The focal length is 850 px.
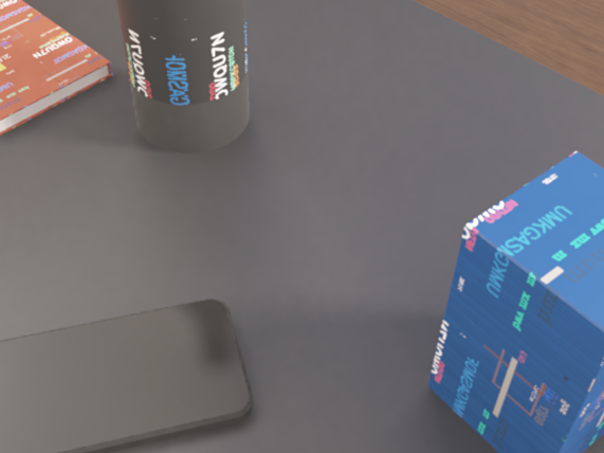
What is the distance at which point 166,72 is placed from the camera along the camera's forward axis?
501mm

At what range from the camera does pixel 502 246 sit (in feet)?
1.092

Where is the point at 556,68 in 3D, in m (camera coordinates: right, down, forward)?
(0.488, -0.303, 1.626)

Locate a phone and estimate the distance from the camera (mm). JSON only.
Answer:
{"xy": [81, 392], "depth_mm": 415}

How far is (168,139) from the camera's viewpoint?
1.774ft

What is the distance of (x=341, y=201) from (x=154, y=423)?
0.608ft

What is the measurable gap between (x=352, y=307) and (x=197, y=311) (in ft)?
0.278

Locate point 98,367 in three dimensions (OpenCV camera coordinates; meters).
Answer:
(-0.102, 0.071, 0.425)

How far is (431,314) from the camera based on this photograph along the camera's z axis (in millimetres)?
461

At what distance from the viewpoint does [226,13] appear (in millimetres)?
487

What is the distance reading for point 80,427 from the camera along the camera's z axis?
15.82 inches

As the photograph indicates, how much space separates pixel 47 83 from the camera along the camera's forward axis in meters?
0.576

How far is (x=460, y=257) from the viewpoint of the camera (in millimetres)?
355

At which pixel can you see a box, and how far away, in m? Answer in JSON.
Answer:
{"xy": [563, 312], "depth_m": 0.319}

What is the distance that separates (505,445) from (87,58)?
386 millimetres
